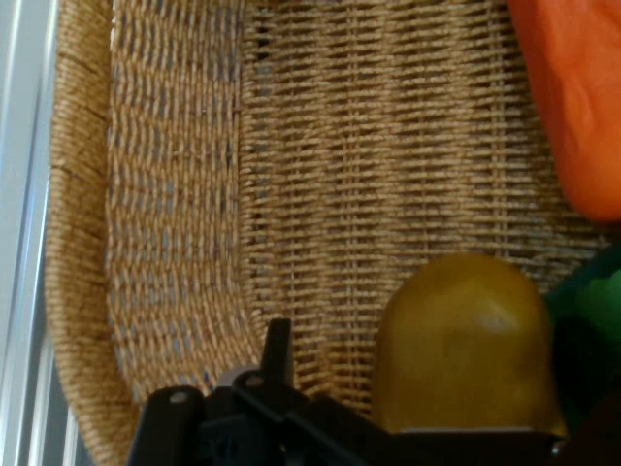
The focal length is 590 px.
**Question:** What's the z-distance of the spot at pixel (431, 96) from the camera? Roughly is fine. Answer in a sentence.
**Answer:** In camera coordinates, the spot at pixel (431, 96) has a depth of 0.25 meters.

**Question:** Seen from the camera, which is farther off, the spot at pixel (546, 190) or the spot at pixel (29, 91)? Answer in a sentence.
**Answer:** Given the spot at pixel (546, 190) and the spot at pixel (29, 91), the farther one from the lens is the spot at pixel (29, 91).

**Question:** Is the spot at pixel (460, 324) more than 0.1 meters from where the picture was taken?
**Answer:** yes

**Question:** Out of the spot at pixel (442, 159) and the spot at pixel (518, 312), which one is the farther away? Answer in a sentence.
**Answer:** Of the two, the spot at pixel (442, 159) and the spot at pixel (518, 312), the farther is the spot at pixel (442, 159).

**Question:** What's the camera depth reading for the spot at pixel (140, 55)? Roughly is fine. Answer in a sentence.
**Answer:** The spot at pixel (140, 55) lies at roughly 0.25 meters from the camera.

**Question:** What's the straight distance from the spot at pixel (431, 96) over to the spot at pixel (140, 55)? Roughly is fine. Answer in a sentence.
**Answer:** The spot at pixel (431, 96) and the spot at pixel (140, 55) sit about 0.12 meters from each other.

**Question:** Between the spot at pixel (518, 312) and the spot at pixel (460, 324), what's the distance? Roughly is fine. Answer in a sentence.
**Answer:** The estimated distance from the spot at pixel (460, 324) to the spot at pixel (518, 312) is 0.02 meters.

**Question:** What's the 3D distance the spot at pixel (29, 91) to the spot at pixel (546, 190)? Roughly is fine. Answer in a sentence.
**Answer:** The actual distance between the spot at pixel (29, 91) and the spot at pixel (546, 190) is close to 0.30 meters.

